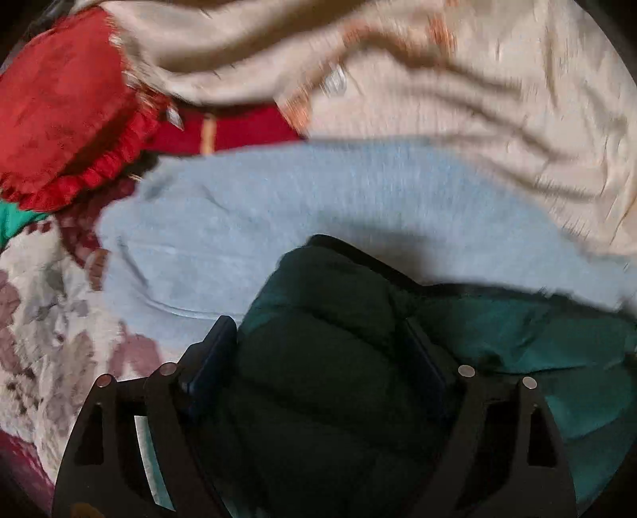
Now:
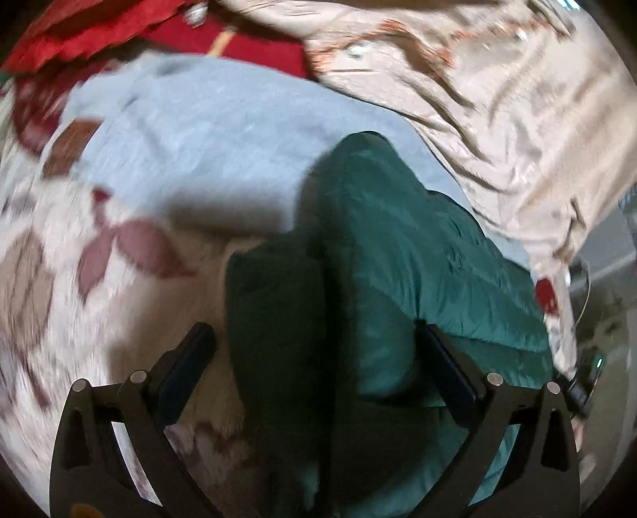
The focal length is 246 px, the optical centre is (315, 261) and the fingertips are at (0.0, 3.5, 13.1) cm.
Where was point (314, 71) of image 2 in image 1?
[295, 129]
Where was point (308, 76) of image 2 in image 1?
[296, 137]
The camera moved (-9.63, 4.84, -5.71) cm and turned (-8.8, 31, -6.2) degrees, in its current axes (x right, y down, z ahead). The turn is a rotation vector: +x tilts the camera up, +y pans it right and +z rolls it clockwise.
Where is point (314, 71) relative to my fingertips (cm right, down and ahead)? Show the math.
Match in image 1: (295, 129)
Lens distortion: large, but it has little effect on this depth
With the camera's turn undone = (295, 129) rotated by (8.8, -31, 6.2) degrees = (150, 27)
Disparity in x = 150 − 314 = -164 px
Pixels from centre = 150 − 315 = -165 px
Depth = (focal length × move right − pixels from centre × move ahead) / disparity = (246 × (-9.63) − (-165) × (-5.71)) / (-164) = (-2368.98 − 942.15) / (-164) = -3311.13 / (-164) = 20.2 cm
Right of the camera ≈ -0.1 cm
Down from the camera ≈ -20.1 cm
From the fingertips = (right, down, depth) − fingertips = (-0.1, -20.1, 20.2) − (0.0, 3.5, 13.1) = (-0.1, -23.6, 7.1) cm
Is that point where the fingertips would close? no
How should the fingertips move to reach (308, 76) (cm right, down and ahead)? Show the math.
Match in image 1: (296, 137)
Lens distortion: large, but it has little effect on this depth
With the camera's turn undone = (296, 137) rotated by (8.8, -31, 6.2) degrees = (151, 39)
Disparity in x = 151 − 308 = -157 px
Pixels from centre = 151 − 315 = -164 px
Depth = (focal length × move right − pixels from centre × move ahead) / disparity = (246 × (-9.63) − (-164) × (-5.71)) / (-157) = (-2368.98 − 936.44) / (-157) = -3305.42 / (-157) = 21.1 cm
Right of the camera ≈ -0.8 cm
Down from the camera ≈ -20.0 cm
From the fingertips = (right, down, depth) − fingertips = (-0.8, -20.0, 21.1) − (0.0, 3.5, 13.1) = (-0.8, -23.5, 8.0) cm
Is that point where the fingertips would close? no
